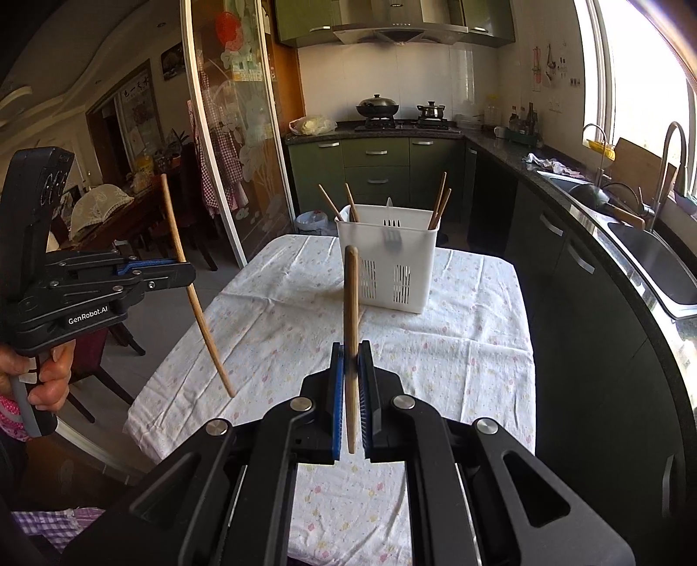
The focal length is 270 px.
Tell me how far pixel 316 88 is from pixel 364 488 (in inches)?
99.52

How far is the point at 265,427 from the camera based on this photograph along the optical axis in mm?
68

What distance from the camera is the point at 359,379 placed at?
99 millimetres

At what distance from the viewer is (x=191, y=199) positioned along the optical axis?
1.522m

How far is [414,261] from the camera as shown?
361mm

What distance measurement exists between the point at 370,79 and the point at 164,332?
247.3cm

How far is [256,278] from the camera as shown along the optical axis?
0.550 m

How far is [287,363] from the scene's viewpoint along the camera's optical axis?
378 millimetres

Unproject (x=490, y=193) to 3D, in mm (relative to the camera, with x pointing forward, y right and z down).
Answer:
(1187, 745, -489)

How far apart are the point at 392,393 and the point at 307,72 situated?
252.7 centimetres

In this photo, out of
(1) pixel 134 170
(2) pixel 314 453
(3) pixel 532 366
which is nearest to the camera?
(2) pixel 314 453

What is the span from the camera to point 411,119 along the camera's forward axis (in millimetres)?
1901

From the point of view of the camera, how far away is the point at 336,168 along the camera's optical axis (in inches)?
71.11

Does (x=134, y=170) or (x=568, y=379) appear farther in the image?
(x=134, y=170)

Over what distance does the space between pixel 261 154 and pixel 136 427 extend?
1.589 meters

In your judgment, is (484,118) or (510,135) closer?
(510,135)

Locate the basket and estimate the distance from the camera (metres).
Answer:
(385,265), 0.385 metres

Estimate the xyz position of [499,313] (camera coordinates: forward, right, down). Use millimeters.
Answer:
(404, 261, 45)
